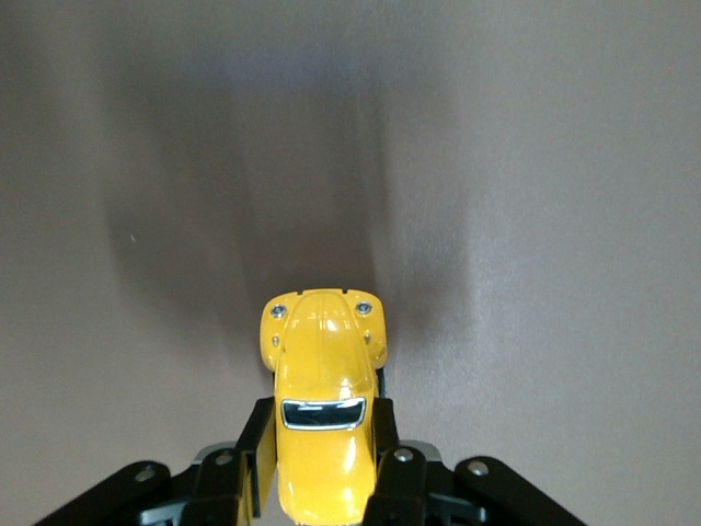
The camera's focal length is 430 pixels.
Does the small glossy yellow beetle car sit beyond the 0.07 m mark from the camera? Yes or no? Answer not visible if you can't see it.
Yes.
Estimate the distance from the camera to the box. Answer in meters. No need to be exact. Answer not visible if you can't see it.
not visible
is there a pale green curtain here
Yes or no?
No.
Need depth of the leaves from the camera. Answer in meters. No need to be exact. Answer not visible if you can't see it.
not visible
